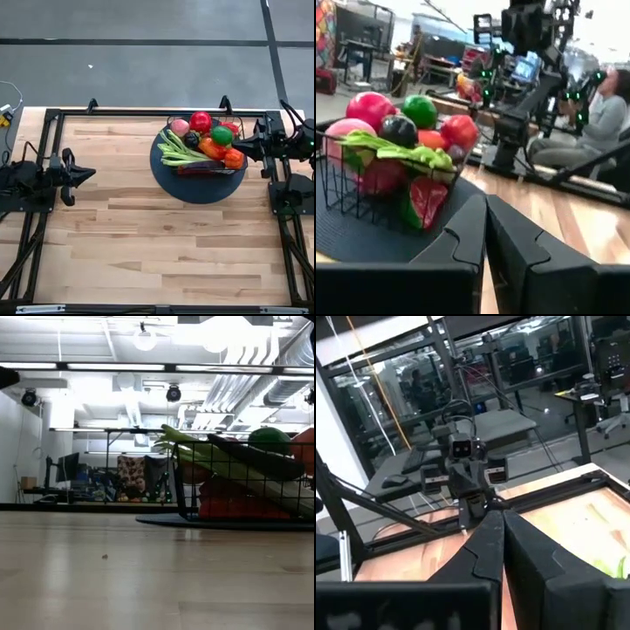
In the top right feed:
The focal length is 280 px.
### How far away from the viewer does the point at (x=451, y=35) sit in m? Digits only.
5.33

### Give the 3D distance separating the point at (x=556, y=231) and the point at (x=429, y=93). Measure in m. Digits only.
1.58

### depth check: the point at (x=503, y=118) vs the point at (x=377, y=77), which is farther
point at (x=377, y=77)

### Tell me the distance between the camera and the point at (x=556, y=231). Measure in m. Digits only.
0.54

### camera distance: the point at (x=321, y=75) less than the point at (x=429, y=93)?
nope

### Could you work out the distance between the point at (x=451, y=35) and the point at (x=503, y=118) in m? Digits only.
5.13

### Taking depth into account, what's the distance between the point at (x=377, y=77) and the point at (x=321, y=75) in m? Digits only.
1.04

